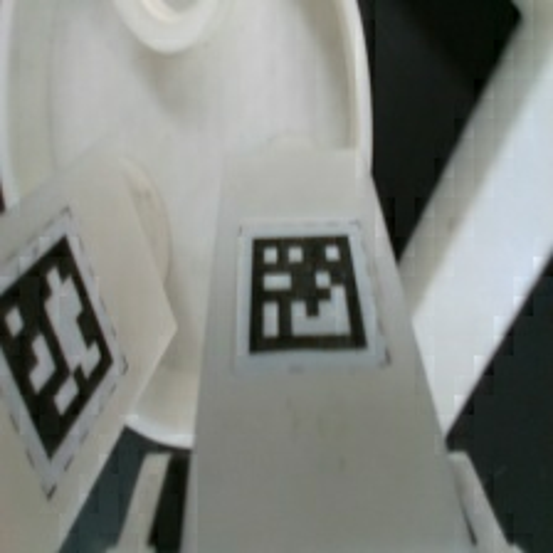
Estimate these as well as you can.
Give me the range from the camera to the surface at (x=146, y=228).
Approx. 135 millimeters
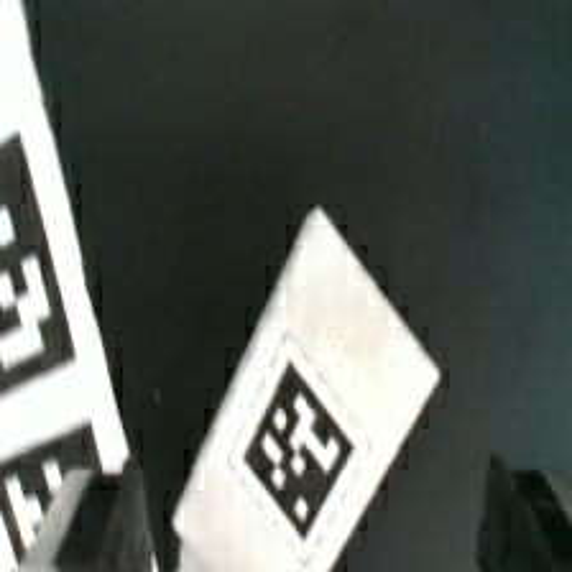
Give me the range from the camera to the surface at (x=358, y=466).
Approx. 98 millimeters
